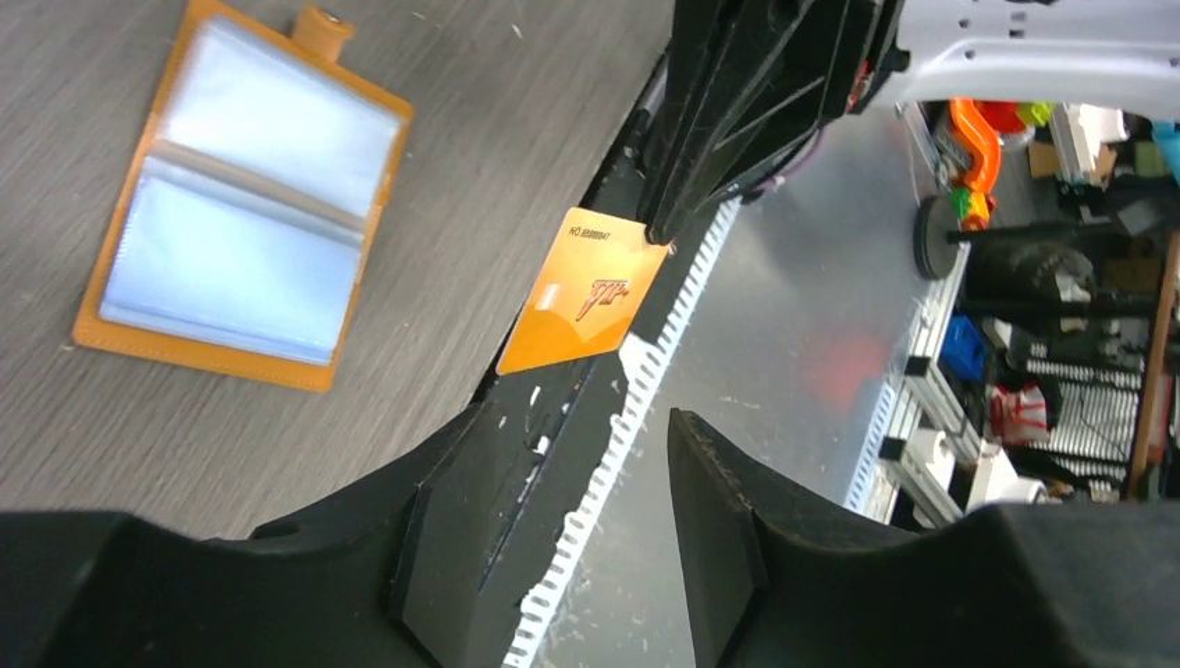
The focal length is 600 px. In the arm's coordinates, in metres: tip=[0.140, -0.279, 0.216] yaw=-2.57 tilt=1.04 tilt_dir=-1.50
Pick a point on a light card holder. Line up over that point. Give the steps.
Light card holder: pixel (245, 209)
Going straight down, the gripper lands at: (333, 367)
Error right in the image: about -0.041 m
Error up in the image: about 0.074 m
Image right, in the arm's axes = (cos(yaw), sin(yaw)) = (cos(-2.57), sin(-2.57)) = (-0.841, -0.541)
Image up, in the arm's axes = (-sin(yaw), cos(yaw)) = (0.541, -0.841)
Move = error right * image right + error up * image up = -0.041 * (-0.841, -0.541) + 0.074 * (0.541, -0.841) = (0.075, -0.040) m
Goal = tip + move = (0.140, -0.279) + (0.075, -0.040) = (0.215, -0.319) m
Distance to move = sqrt(0.075^2 + (-0.040)^2) = 0.085 m
Already lined up (within 0.02 m)? 0.085 >= 0.02, so no
